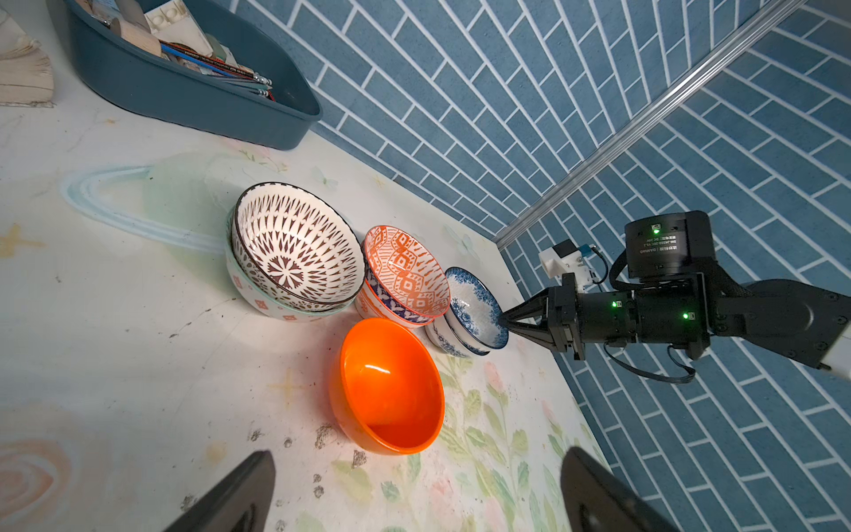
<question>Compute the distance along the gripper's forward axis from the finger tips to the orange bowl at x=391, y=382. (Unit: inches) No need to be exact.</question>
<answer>The orange bowl at x=391, y=382 is 6 inches ahead.</answer>
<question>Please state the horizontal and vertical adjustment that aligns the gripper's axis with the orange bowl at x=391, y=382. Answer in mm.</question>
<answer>It's 25 millimeters to the left and 128 millimeters down.</answer>
